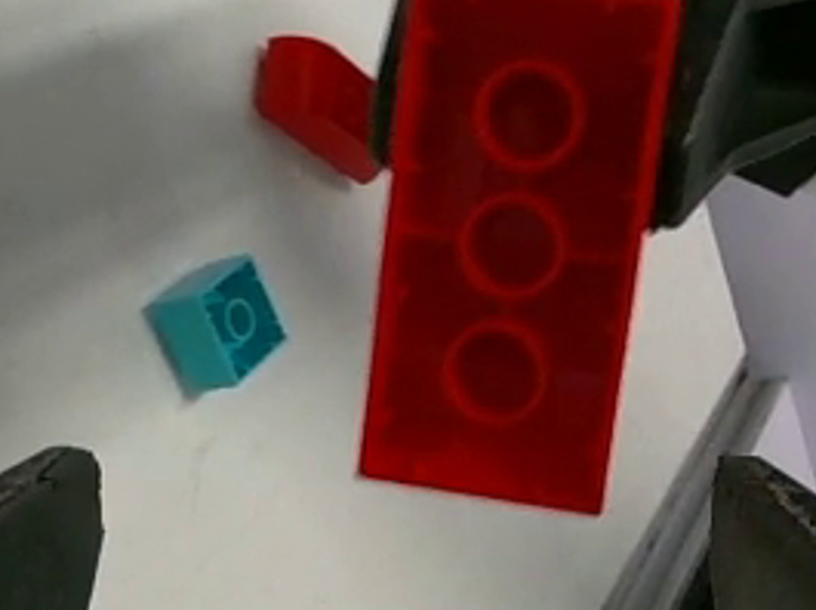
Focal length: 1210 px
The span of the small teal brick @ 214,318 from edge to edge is 0.039 m.
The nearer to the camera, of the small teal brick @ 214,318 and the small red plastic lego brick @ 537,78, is the small red plastic lego brick.
